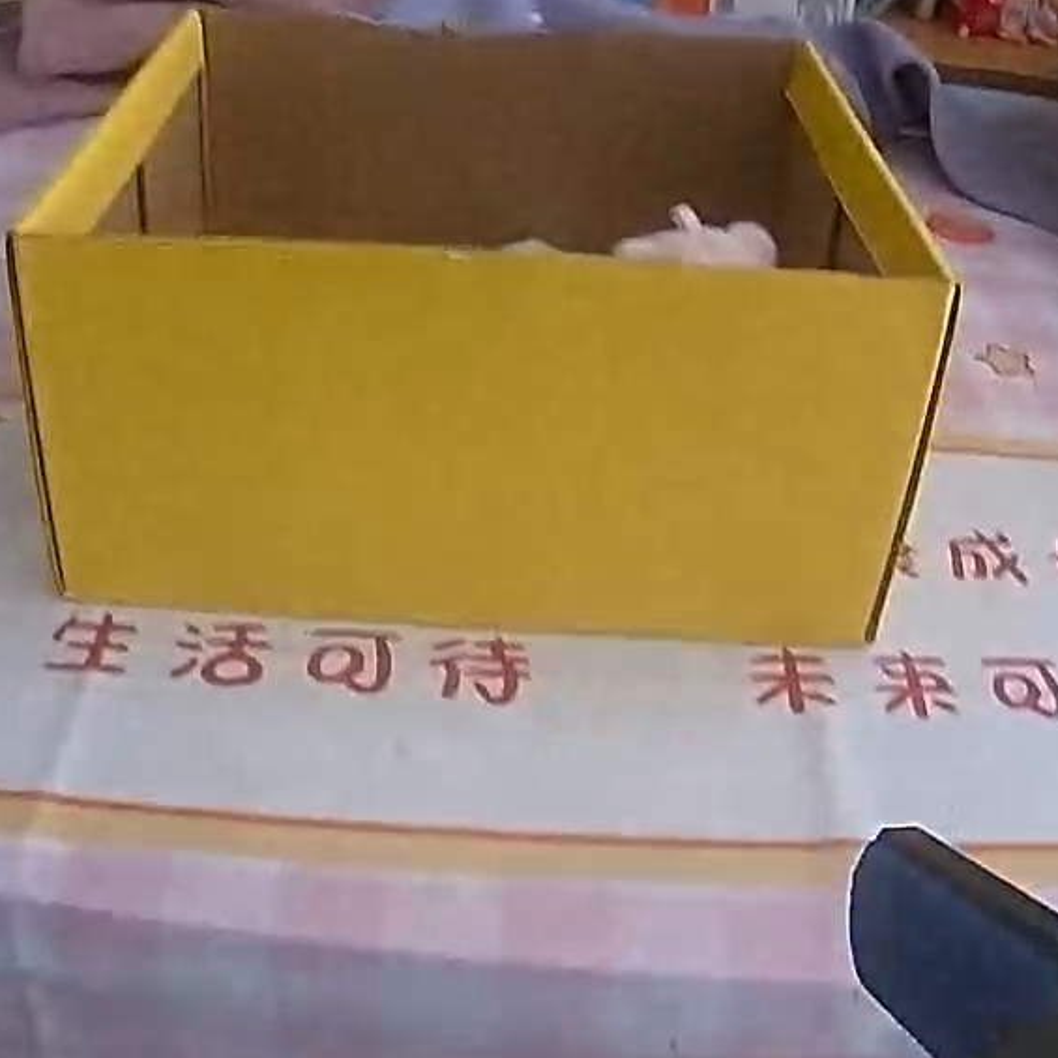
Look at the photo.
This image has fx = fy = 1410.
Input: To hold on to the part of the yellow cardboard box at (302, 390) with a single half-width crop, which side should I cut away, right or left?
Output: right
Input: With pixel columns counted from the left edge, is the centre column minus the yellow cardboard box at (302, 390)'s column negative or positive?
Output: positive
